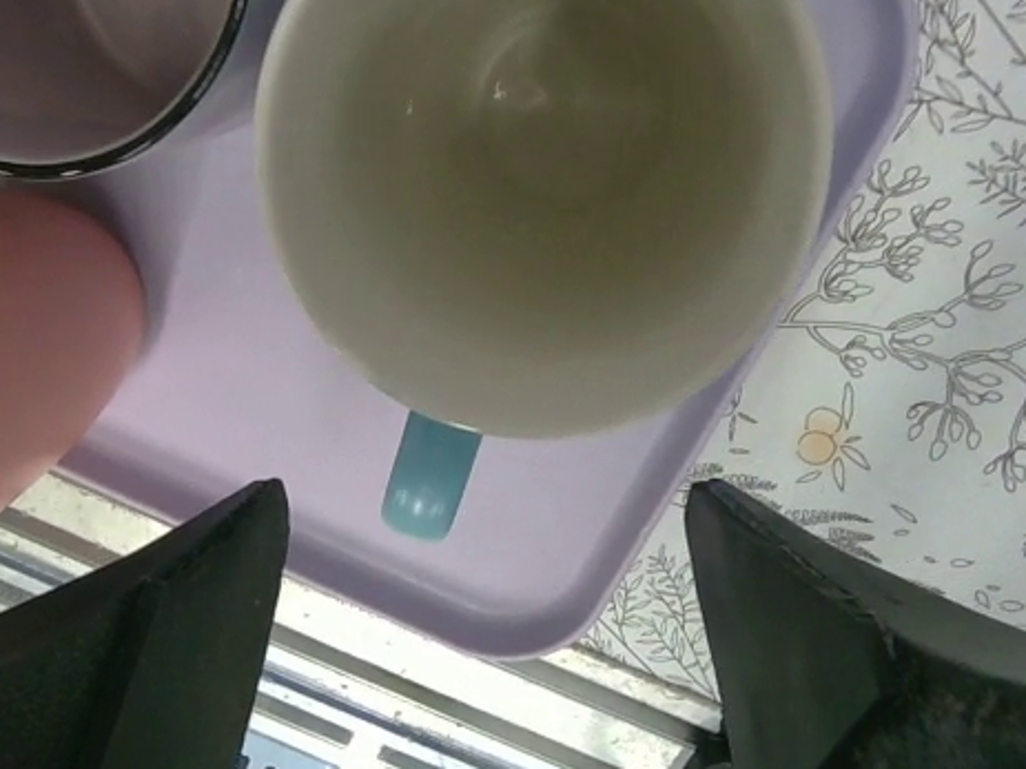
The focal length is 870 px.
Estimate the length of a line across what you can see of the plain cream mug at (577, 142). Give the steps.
True size ~ 8.0 cm
Edge pixels: (282, 262), (816, 46)
Size in the image = sqrt((816 - 282)**2 + (262 - 46)**2) = 576 px
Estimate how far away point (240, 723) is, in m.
0.12
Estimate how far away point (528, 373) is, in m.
0.14
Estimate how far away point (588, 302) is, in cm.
16.2
